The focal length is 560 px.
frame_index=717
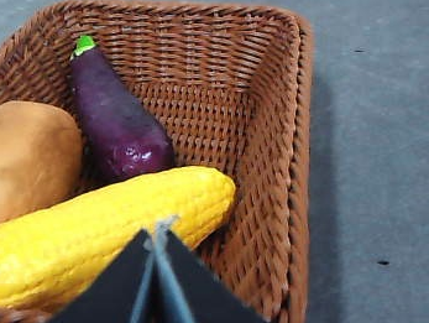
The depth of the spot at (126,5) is 393 millimeters.
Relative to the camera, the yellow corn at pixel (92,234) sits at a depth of 227 millimeters.
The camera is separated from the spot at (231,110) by 385 millimeters.
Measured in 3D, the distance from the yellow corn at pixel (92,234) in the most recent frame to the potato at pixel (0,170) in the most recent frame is 51 millimeters.
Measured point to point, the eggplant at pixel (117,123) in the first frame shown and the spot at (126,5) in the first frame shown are 139 millimeters apart.
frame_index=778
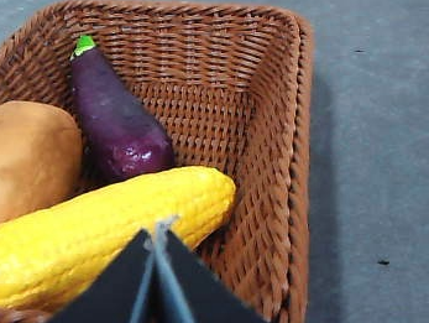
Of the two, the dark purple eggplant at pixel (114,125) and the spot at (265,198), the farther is the dark purple eggplant at pixel (114,125).
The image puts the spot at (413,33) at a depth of 505 millimeters.
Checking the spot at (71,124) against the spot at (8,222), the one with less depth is the spot at (8,222).
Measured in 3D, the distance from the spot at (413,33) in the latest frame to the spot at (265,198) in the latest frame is 327 millimeters.
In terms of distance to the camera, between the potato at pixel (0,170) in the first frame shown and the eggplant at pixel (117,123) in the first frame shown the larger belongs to the eggplant.
